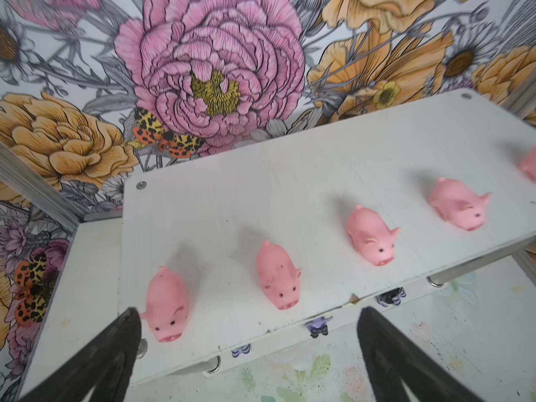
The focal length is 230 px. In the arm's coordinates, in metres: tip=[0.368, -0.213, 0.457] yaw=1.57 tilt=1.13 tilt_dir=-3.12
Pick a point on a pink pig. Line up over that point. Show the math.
Pink pig: pixel (367, 229)
Where the gripper would land: (260, 370)
Gap right in the image ≈ 0.098 m
Gap up in the image ≈ 0.077 m
Image right, in the arm's axes = (cos(yaw), sin(yaw)) = (cos(1.57), sin(1.57)) = (0.001, 1.000)
Image up, in the arm's axes = (-sin(yaw), cos(yaw)) = (-1.000, 0.001)
Move = gap right · image right + gap up · image up = 0.098 · (0.001, 1.000) + 0.077 · (-1.000, 0.001) = (-0.077, 0.098) m
Goal = tip + move = (0.368, -0.213) + (-0.077, 0.098) = (0.291, -0.115) m
Length of the move = √((-0.077)² + 0.098²) = 0.125 m
Lined up to begin with (within 0.02 m)? 0.125 ≥ 0.02, so no
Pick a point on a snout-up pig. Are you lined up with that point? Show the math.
Snout-up pig: pixel (166, 300)
Where the gripper would land: (260, 370)
Gap right in the image ≈ -0.065 m
Gap up in the image ≈ 0.027 m
Image right, in the arm's axes = (cos(yaw), sin(yaw)) = (cos(1.57), sin(1.57)) = (0.001, 1.000)
Image up, in the arm's axes = (-sin(yaw), cos(yaw)) = (-1.000, 0.001)
Move = gap right · image right + gap up · image up = -0.065 · (0.001, 1.000) + 0.027 · (-1.000, 0.001) = (-0.027, -0.065) m
Goal = tip + move = (0.368, -0.213) + (-0.027, -0.065) = (0.341, -0.278) m
Length of the move = √((-0.027)² + (-0.065)²) = 0.070 m
Lined up (within 0.02 m)? 0.070 ≥ 0.02, so no
